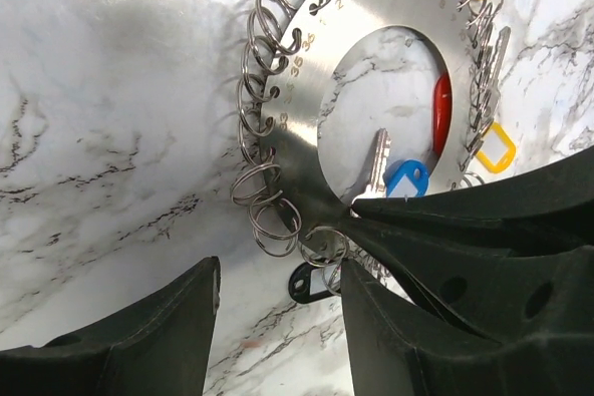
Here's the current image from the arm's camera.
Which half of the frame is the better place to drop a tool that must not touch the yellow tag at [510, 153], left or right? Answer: left
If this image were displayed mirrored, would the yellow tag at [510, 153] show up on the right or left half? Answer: left
